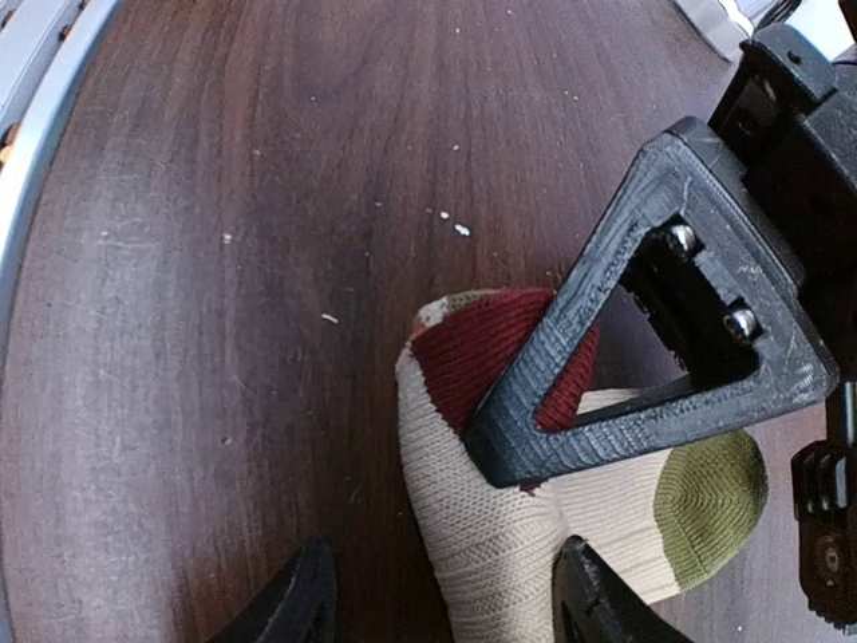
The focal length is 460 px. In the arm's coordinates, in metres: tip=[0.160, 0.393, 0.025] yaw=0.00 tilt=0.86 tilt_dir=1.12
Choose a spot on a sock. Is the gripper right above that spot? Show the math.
Sock: pixel (667, 516)
Spot straight below the gripper: (435, 559)
Error right in the image ~ 0.090 m
Error up in the image ~ -0.001 m
Image right, in the arm's axes = (cos(yaw), sin(yaw)) = (cos(0.00), sin(0.00)) = (1.000, 0.000)
Image up, in the arm's axes = (-sin(yaw), cos(yaw)) = (0.000, 1.000)
Move = error right * image right + error up * image up = 0.090 * (1.000, 0.000) + (-0.001) * (0.000, 1.000) = (0.090, -0.001) m
New position = tip + move = (0.160, 0.393) + (0.090, -0.001) = (0.250, 0.392) m
Length of the move = sqrt(0.090**2 + (-0.001)**2) = 0.090 m
Lined up (within 0.02 m)? 0.090 >= 0.02, so no
